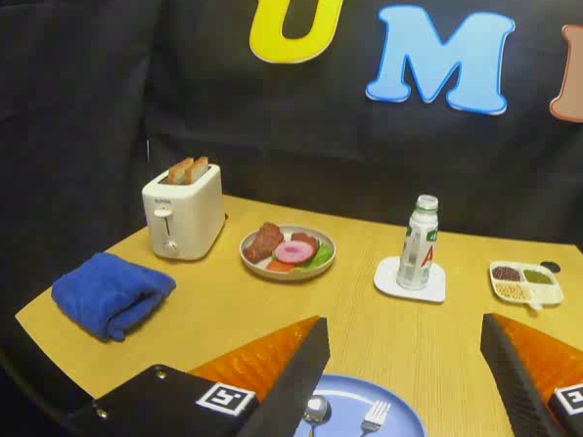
Q1. Camera distance of the wooden table at (404,336) (centimeters)? Answer in JSON.
A1. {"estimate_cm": 45.1}

Q2. quick q: the point at (568,314) under 80 cm from the cam? Answer in JSON.
A2. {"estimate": true}

Q3. distance camera the point at (267,47)
Give it in centimeters. Answer in JSON.
A3. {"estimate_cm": 82.6}

Q4. Which is at less depth: the point at (491,208) or the point at (298,192)? Answer in JSON.
A4. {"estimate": "point at (491,208)"}

Q5. Estimate the distance between the camera and the point at (455,177). Give it in centimeters. Answer in JSON.
A5. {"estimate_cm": 73.9}

Q6. I want to know how far the point at (342,307) is from the camera. Give it in centimeters. Answer in JSON.
A6. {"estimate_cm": 53.6}

Q7. what is distance of the point at (435,2) to the camera
Give it in centimeters. Answer in JSON.
A7. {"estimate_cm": 57.4}

